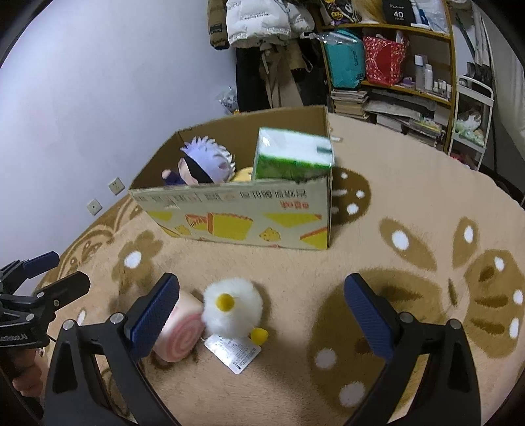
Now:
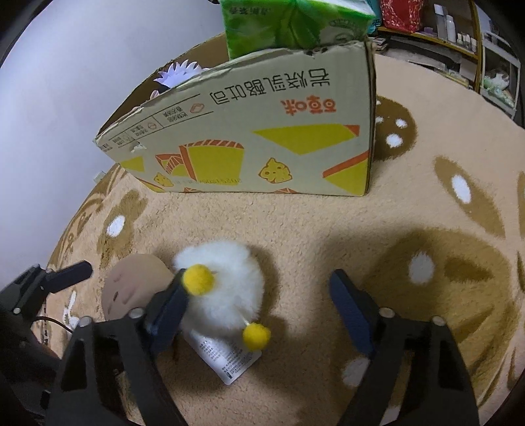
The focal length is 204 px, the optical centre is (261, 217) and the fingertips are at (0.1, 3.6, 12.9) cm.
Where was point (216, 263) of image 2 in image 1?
[234, 292]
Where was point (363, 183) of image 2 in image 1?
[325, 243]
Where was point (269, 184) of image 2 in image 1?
[265, 241]
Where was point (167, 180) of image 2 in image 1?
[187, 230]
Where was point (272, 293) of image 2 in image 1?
[267, 311]
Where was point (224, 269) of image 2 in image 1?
[240, 296]
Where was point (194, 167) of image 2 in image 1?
[213, 226]
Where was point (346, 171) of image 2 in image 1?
[314, 236]
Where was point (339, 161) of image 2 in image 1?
[310, 231]
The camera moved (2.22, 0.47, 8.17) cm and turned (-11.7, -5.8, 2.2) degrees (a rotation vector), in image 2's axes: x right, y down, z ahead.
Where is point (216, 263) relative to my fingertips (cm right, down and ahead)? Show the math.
In image 1: (234, 292)
Lens distortion: small
Corrected for the turn = (234, 292) rotated by (11.7, 5.8, -2.2) degrees = (258, 248)
Shift in x = 258 − 216 = 42 px
Pixels from centre = 258 − 261 = -3 px
Depth = (focal length × move right − pixels from centre × move ahead) / shift = (204 × 2.22 − (-3) × 8.17) / 42 = (452.88 − (-24.51)) / 42 = 477.39 / 42 = 11.4 cm
Right of the camera ≈ -2.7 cm
Down from the camera ≈ 2.7 cm
Offset = (right, down, depth) − fingertips = (-2.7, 2.7, 11.4) − (0.1, 3.6, 12.9) = (-2.8, -0.9, -1.5) cm
Would closing now pinch that exact spot? maybe
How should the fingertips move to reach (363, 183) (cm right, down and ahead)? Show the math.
In image 1: (325, 243)
Lens distortion: too large to triangulate
Depth ≈ 12.4 cm
Right of the camera ≈ 6.8 cm
Down from the camera ≈ -2.3 cm
Offset = (right, down, depth) − fingertips = (6.8, -2.3, 12.4) − (0.1, 3.6, 12.9) = (6.7, -5.9, -0.5) cm
Would closing now pinch that exact spot? no
